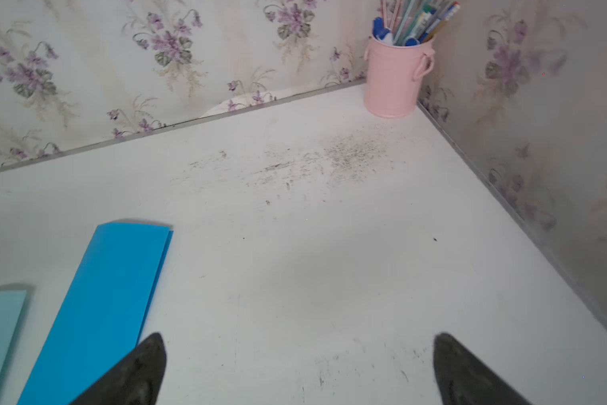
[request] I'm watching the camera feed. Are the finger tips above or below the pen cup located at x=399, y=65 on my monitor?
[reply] Below.
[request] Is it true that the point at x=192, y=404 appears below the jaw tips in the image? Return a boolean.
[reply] True.
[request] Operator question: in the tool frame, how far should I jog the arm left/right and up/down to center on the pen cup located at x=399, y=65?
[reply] Right: 0.161 metres, up: 0.068 metres.
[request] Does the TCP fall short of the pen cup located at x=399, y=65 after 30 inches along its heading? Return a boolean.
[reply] False
